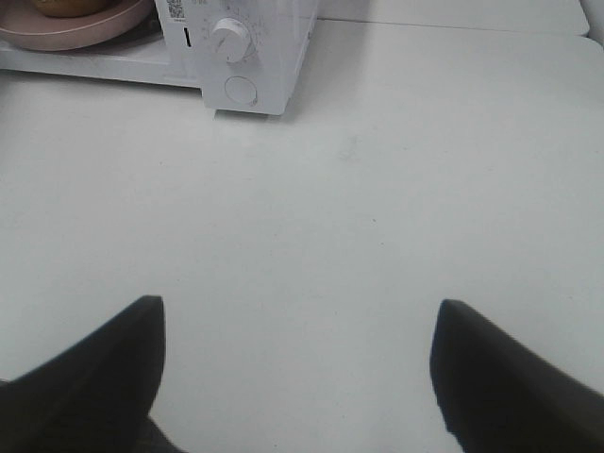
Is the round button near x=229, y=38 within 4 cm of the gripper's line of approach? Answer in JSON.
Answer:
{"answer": false}
